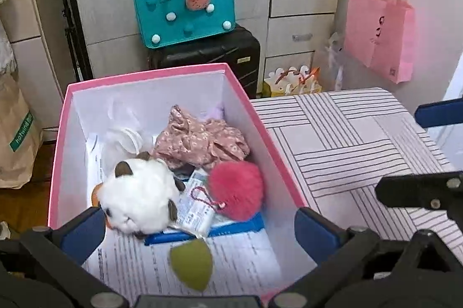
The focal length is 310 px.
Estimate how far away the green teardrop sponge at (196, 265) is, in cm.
29.5
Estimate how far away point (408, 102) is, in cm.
91.2
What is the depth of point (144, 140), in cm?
36.3
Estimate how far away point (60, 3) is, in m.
1.121
